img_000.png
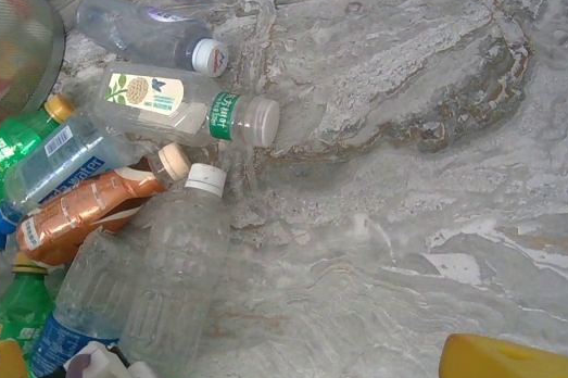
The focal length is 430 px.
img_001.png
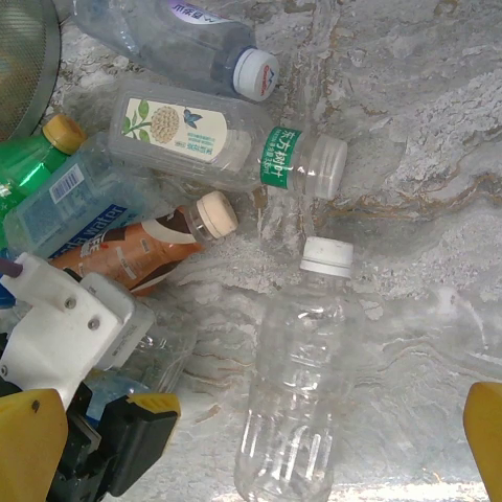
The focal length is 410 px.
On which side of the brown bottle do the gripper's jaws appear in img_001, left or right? Right.
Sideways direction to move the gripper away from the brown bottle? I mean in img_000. Right.
